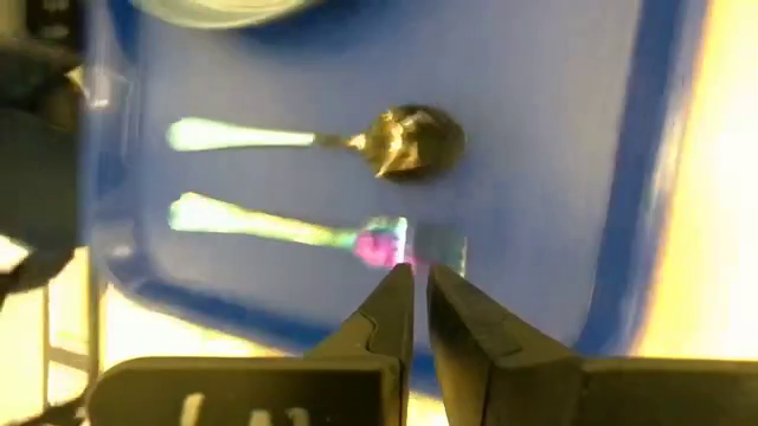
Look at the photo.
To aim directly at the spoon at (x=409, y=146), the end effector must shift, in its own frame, up.
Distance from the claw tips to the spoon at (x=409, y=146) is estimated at 9.2 centimetres.
